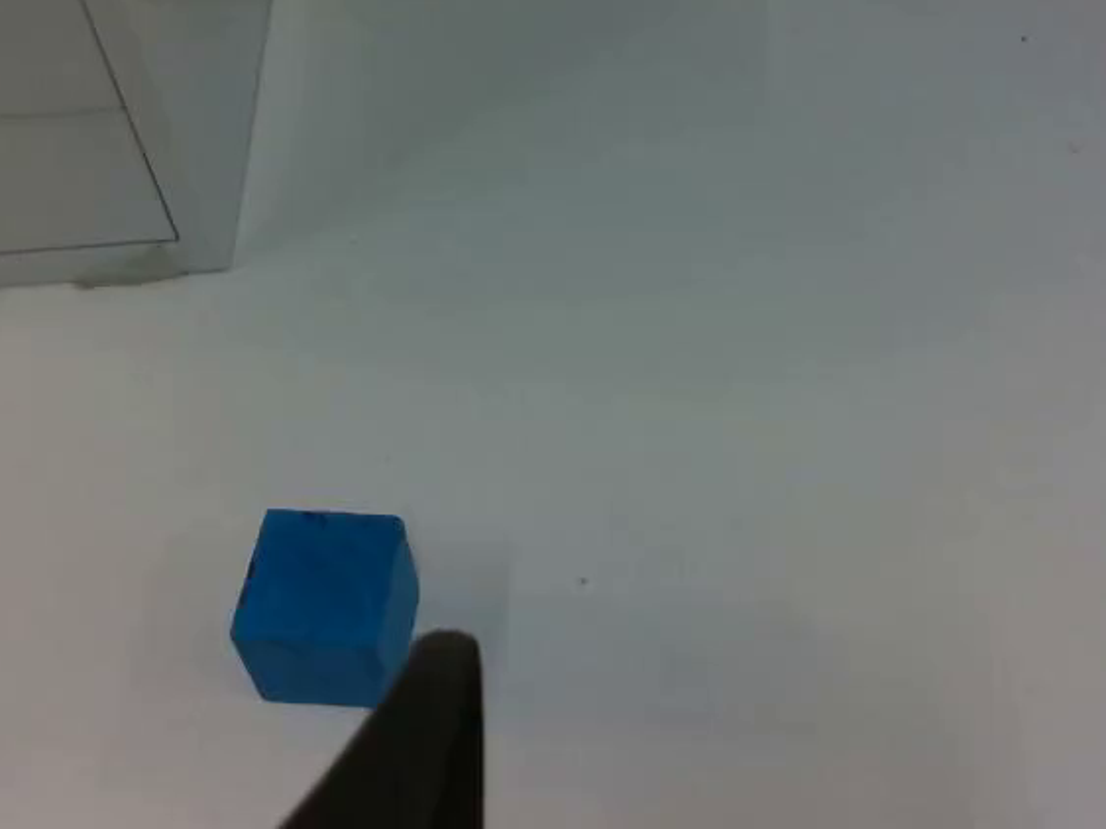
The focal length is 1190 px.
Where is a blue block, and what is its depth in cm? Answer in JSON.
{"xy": [327, 604], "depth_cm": 39.7}
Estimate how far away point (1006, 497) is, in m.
0.465
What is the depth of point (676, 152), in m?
0.609
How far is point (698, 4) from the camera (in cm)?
69.2
